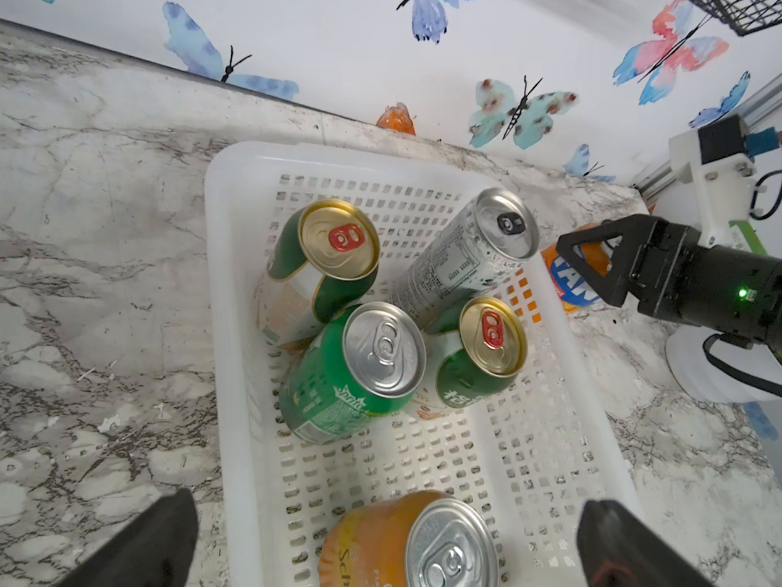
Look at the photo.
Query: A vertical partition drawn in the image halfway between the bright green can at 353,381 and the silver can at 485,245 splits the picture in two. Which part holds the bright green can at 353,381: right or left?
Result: left
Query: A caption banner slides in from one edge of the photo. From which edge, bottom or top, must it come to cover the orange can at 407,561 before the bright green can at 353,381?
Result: bottom
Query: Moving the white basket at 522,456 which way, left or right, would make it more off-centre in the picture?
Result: right
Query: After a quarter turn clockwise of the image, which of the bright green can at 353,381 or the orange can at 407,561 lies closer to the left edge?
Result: the orange can
